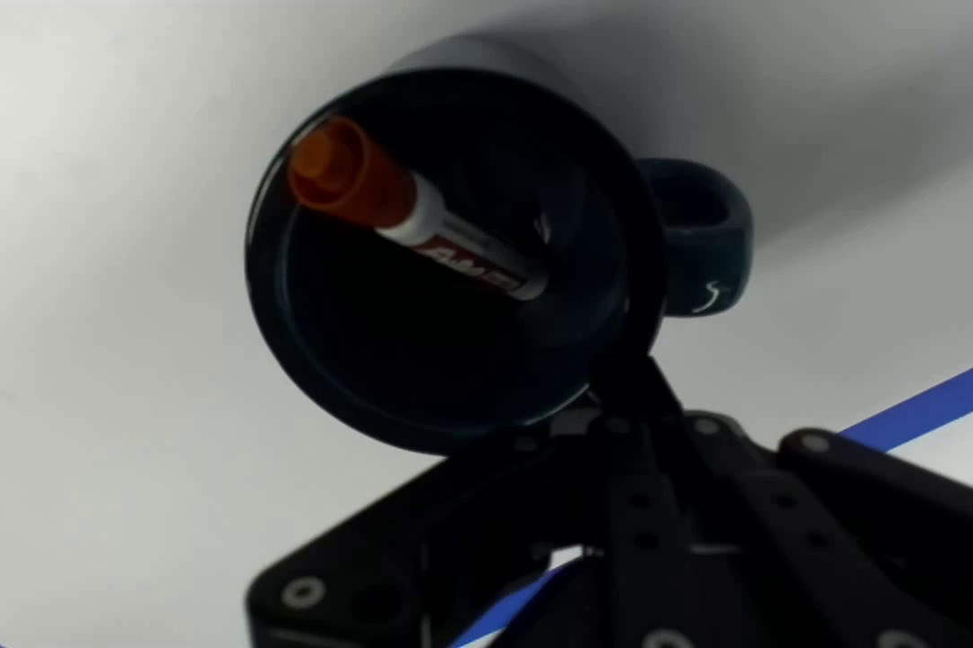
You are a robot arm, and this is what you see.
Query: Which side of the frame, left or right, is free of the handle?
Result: left
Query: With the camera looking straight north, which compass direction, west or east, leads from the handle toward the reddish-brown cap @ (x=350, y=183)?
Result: west
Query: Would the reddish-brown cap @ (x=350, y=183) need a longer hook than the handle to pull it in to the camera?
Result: no
